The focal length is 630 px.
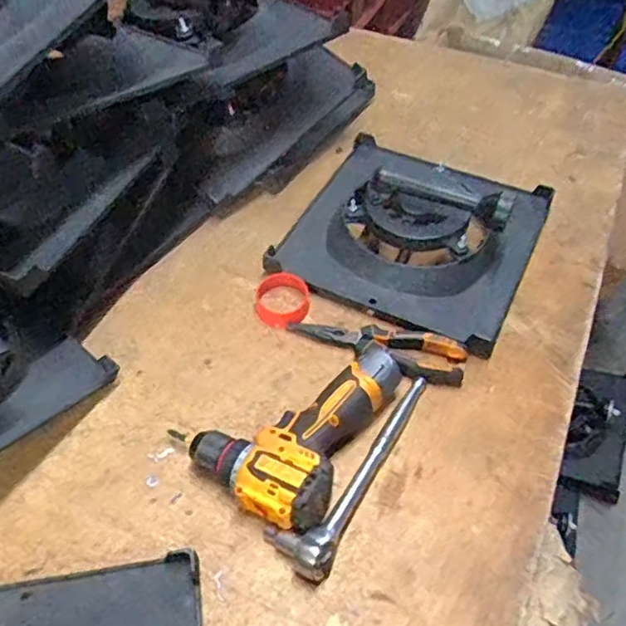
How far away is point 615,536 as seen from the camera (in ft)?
4.54

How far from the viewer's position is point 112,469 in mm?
640

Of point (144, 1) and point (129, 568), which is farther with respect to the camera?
point (144, 1)

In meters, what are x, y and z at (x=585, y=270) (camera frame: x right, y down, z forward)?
(0.350, -0.055, 0.807)

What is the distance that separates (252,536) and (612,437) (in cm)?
112.1

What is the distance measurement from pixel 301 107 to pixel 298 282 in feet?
0.93

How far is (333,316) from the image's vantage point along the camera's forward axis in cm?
76.5

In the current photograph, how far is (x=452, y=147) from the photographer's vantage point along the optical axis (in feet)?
3.14

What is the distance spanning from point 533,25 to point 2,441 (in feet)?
5.80

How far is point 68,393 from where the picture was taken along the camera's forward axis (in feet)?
2.17

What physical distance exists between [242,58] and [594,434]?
3.736 feet

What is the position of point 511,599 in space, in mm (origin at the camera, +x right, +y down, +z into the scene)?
(178, 257, 564)

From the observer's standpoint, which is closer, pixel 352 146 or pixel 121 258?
pixel 121 258

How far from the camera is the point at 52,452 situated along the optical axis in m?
0.66

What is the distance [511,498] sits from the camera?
24.44 inches

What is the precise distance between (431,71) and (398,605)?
0.88 m

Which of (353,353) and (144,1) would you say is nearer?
(353,353)

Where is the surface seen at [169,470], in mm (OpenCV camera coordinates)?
(-146, 160, 639)

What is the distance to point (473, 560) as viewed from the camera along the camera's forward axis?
0.58 m

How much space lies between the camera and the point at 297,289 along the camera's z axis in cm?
77.7

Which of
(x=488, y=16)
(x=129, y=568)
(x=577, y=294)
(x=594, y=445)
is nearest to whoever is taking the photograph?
(x=129, y=568)

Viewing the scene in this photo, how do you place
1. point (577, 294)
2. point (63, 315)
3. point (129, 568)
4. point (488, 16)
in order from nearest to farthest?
1. point (129, 568)
2. point (63, 315)
3. point (577, 294)
4. point (488, 16)

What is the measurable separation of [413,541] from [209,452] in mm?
213
